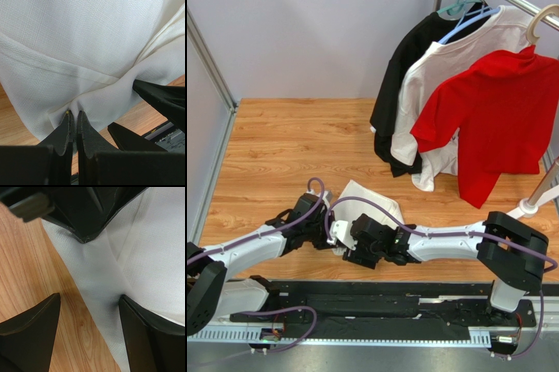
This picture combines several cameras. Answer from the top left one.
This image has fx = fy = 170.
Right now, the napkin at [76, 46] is 59 mm from the gripper tips.
